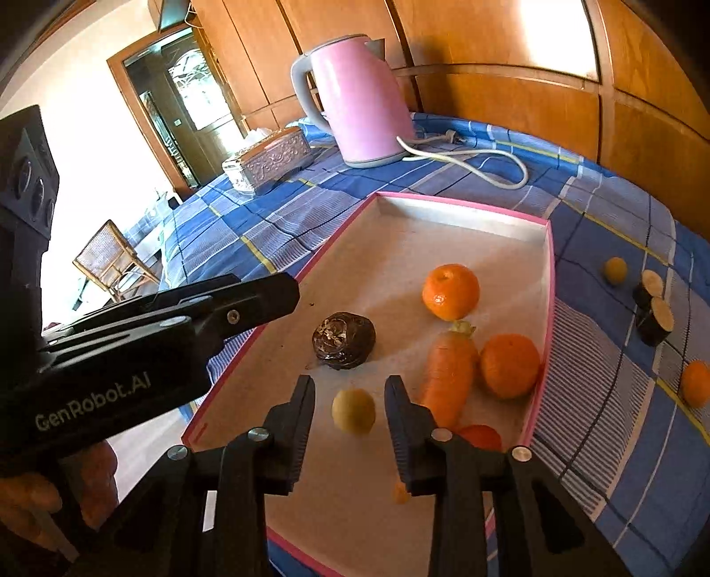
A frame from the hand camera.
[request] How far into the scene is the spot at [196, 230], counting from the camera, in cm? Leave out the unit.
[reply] 50.7
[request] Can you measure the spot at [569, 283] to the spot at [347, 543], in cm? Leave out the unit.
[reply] 25.5
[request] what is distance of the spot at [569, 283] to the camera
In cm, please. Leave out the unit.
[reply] 17.8
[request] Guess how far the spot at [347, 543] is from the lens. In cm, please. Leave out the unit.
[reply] 11.4
